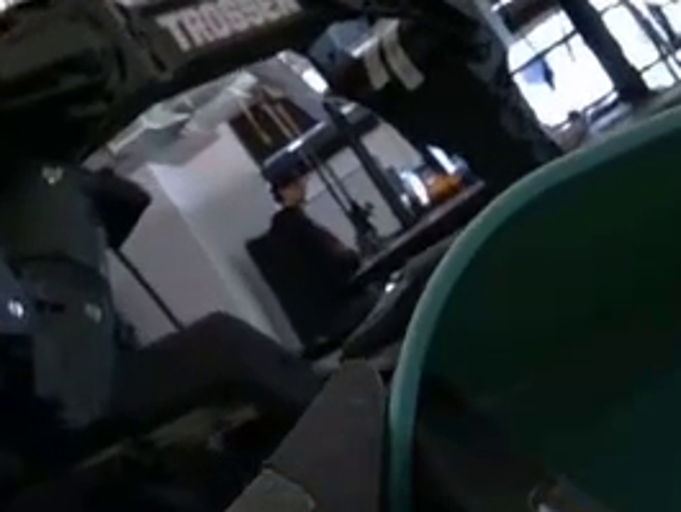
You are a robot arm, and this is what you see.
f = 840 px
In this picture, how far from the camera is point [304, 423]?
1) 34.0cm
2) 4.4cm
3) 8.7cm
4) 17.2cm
3
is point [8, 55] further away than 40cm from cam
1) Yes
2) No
2
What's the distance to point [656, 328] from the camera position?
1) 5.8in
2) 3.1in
1
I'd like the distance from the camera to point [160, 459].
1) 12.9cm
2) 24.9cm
2
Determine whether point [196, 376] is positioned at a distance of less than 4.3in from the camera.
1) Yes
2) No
2
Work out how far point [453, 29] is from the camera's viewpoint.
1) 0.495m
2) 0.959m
1
